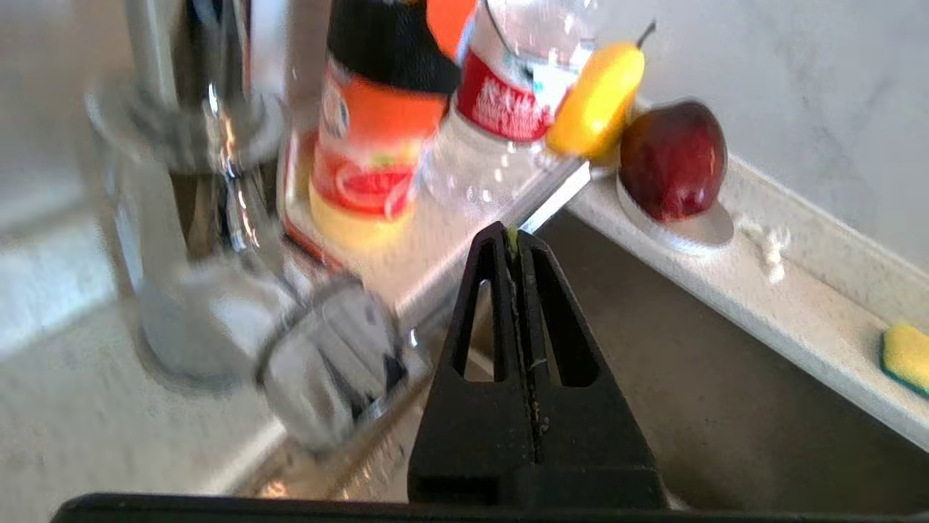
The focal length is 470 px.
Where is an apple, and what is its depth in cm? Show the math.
Position in the image: (672, 147)
Opposite edges: (659, 108), (687, 217)
Span in pixels = sqrt((687 - 659)^2 + (217 - 108)^2) = 113 px
Actual span ≈ 8.9 cm
Distance from the camera = focal length * actual span / span in pixels = 470 * 8.9 / 113 = 37.0 cm
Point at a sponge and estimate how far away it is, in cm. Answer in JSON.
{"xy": [904, 349], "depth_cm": 35.5}
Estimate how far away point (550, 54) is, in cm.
23.5
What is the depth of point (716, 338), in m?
0.38
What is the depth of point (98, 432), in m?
0.17
